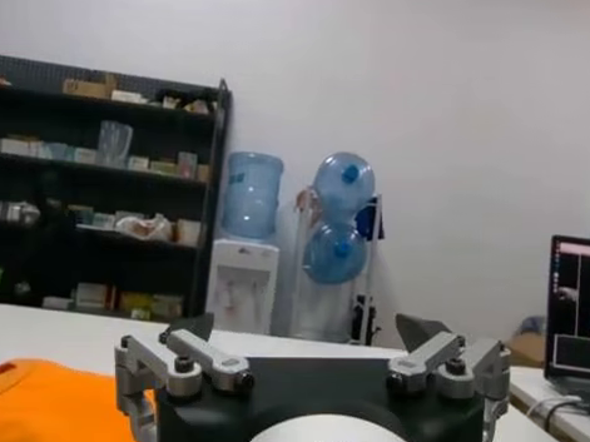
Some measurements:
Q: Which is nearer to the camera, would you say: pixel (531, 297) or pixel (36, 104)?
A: Pixel (36, 104)
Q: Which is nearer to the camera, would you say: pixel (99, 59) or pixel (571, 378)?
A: Pixel (571, 378)
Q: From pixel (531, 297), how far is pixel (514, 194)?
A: 0.59m
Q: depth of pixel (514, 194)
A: 2.30m
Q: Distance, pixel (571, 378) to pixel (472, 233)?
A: 1.70m
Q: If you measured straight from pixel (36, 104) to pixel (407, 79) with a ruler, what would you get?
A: 1.93m
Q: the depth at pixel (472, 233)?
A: 2.29m
